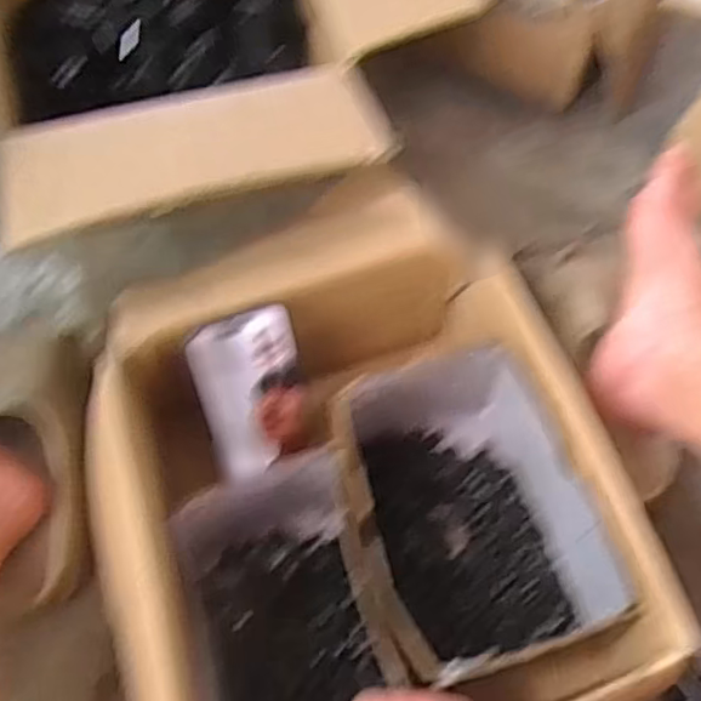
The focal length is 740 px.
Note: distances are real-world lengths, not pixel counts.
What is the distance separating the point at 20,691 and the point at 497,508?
367mm

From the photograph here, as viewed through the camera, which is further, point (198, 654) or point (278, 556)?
point (278, 556)

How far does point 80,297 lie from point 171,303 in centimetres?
11.4

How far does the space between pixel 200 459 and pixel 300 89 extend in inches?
12.61

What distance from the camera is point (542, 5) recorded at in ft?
2.413

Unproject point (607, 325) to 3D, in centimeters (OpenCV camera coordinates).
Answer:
(20.7, -2.0, 60.1)

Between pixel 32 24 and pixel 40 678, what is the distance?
0.585 meters

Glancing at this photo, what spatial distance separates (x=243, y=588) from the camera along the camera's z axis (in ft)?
1.829

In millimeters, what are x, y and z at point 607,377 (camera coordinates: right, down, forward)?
(196, 21, 567)

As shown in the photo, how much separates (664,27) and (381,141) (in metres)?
0.417

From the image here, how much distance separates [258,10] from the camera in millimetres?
754

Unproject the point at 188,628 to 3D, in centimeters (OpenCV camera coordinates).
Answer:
(-9.8, 16.8, 44.9)

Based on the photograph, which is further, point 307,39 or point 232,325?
point 307,39

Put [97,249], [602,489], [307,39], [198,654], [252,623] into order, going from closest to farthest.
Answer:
[198,654] → [602,489] → [252,623] → [97,249] → [307,39]

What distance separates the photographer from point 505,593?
550 millimetres

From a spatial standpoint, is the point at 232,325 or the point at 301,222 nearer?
the point at 232,325

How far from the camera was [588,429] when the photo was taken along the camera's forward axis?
49.9 cm

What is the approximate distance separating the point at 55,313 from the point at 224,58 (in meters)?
0.314

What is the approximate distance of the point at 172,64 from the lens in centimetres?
73.2

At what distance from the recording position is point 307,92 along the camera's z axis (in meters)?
0.624

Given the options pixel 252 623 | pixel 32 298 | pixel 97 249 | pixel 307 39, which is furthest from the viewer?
pixel 307 39

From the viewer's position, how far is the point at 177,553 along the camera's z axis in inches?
18.91

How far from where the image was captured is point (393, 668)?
1.450 feet
